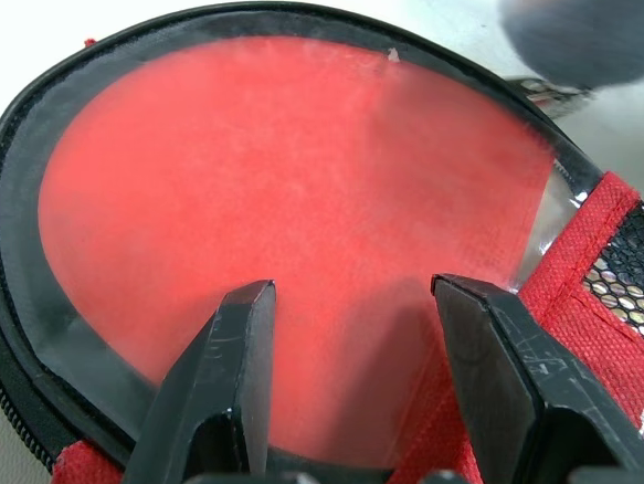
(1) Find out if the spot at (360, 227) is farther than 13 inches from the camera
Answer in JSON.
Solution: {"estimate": false}
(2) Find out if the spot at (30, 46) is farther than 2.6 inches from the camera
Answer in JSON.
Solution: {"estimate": true}
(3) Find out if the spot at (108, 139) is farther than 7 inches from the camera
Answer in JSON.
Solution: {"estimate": false}
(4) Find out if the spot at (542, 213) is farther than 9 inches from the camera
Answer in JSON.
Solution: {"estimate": false}
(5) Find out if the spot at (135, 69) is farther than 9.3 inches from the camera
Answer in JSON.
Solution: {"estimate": false}
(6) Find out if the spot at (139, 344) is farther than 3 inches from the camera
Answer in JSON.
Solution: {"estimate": true}
